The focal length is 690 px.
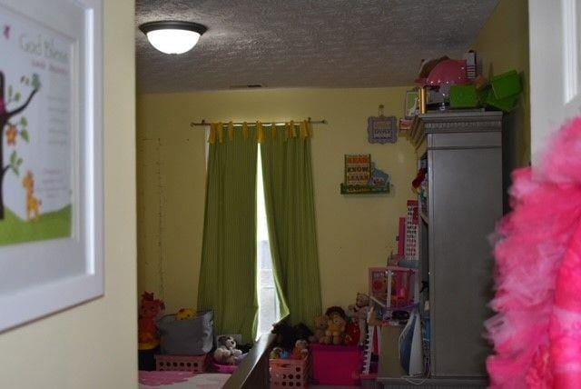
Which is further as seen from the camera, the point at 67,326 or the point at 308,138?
the point at 308,138

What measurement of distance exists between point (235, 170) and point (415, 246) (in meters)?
1.65

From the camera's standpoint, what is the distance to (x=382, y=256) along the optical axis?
5.32 m

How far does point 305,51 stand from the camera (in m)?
4.04

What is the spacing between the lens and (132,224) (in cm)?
144

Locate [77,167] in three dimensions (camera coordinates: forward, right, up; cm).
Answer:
(114, -35, 4)

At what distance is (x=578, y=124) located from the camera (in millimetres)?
817

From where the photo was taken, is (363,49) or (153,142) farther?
(153,142)

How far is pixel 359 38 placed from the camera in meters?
3.73

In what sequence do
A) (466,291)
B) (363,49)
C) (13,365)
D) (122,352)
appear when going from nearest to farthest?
(13,365) < (122,352) < (466,291) < (363,49)

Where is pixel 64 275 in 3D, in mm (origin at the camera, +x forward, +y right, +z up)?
(1092, -356, -128)

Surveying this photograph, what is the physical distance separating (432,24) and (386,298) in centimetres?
164

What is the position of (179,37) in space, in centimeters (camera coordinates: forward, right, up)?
(334, -54, 76)

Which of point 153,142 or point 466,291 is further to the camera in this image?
point 153,142

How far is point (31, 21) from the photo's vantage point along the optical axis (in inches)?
39.0

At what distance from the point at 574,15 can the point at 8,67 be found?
0.78 meters

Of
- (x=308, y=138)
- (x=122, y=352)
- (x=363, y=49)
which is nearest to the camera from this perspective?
(x=122, y=352)

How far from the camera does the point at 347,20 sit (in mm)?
3348

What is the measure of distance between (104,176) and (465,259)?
1968mm

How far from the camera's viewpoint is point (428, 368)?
3096mm

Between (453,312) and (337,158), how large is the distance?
258 cm

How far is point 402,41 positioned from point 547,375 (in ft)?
10.6

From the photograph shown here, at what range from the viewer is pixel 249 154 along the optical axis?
5367 mm
